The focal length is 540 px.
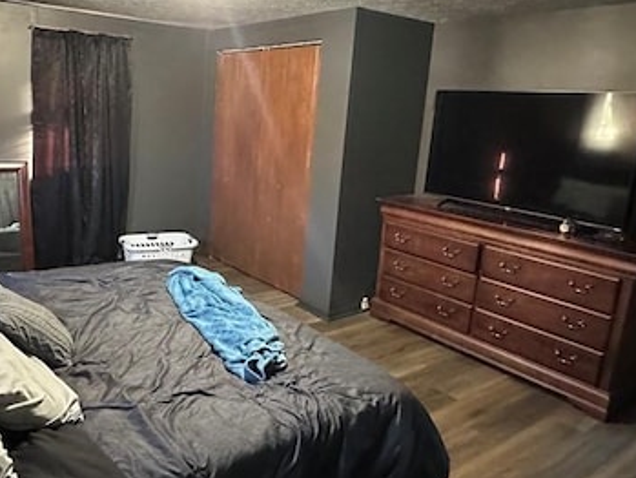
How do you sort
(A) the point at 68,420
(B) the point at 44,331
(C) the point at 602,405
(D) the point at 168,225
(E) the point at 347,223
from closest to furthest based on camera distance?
(A) the point at 68,420, (B) the point at 44,331, (C) the point at 602,405, (E) the point at 347,223, (D) the point at 168,225

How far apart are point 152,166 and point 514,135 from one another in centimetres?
297

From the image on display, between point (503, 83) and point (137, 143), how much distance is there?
9.63 ft

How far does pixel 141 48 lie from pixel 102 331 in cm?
308

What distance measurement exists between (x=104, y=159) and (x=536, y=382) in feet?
11.4

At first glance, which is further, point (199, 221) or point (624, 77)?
point (199, 221)

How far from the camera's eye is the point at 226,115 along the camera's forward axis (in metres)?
4.69

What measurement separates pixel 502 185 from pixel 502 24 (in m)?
1.09

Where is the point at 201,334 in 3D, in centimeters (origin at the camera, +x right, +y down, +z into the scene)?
(-50, 40, 222)

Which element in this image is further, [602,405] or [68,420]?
[602,405]

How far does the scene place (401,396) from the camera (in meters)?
1.99

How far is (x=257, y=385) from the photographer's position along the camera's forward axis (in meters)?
1.89

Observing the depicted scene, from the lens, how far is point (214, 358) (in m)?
2.05

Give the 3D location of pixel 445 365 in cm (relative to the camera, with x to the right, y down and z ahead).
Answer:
(74, 76, 342)

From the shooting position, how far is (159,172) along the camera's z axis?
4790 mm

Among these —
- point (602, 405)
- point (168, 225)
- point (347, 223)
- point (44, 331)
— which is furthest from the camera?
point (168, 225)

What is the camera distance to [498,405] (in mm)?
3025

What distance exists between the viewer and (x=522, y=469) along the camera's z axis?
2521 mm

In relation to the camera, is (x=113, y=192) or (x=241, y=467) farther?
(x=113, y=192)

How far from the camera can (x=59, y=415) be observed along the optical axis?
58.5 inches

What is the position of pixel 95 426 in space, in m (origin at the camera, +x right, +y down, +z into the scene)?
(-0.67, 0.56, 1.54)

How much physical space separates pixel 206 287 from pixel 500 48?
2.58m

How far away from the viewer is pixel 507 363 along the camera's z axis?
3.37m
